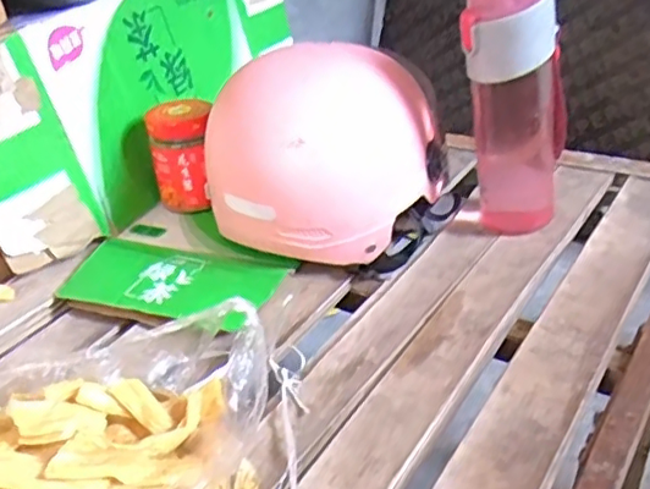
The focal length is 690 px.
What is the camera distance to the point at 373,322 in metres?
0.55

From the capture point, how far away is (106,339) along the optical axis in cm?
59.5

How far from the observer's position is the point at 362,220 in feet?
1.97

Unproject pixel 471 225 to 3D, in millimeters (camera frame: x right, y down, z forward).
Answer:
(143, -19, 671)

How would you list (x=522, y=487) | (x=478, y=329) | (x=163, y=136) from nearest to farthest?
(x=522, y=487) < (x=478, y=329) < (x=163, y=136)

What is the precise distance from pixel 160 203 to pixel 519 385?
438mm

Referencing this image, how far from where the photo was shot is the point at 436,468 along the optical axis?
0.92 m

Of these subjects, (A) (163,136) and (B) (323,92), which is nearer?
(B) (323,92)

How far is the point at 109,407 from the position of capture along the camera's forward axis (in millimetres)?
407

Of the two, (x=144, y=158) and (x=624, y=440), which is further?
(x=144, y=158)

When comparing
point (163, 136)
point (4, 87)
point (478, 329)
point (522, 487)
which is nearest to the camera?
point (522, 487)

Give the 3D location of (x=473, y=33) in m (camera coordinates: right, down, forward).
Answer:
(0.120, -0.171, 0.555)

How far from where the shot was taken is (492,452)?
1.436 ft

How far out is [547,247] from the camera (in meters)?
0.62

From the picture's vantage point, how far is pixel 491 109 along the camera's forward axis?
0.60 metres

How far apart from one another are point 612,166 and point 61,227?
57.2cm

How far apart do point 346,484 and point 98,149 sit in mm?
435

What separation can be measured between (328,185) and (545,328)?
21.0 centimetres

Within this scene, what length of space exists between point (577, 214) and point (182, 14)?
502 millimetres

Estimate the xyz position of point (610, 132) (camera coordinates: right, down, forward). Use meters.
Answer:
(0.555, -0.218, 1.333)

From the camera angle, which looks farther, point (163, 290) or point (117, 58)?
point (117, 58)

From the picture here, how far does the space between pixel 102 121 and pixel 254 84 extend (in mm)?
207

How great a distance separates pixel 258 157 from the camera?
569 millimetres
